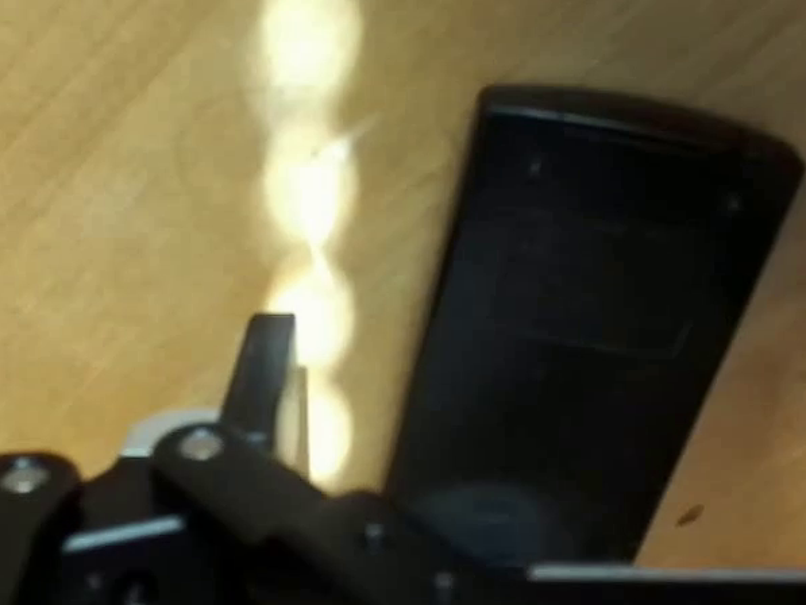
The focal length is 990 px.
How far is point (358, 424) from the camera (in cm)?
19.0
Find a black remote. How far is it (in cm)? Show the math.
Position in the image: (581, 326)
Edges: (432, 296), (719, 367)
Size in pixels = √((719 − 432)² + (367 − 296)²) = 296 px
Real size ≈ 5.0 cm
Distance from the camera = focal length × real size ÷ size in pixels = 990 × 5.0 ÷ 296 = 16.7 cm
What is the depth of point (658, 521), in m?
0.203
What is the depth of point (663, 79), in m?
0.155
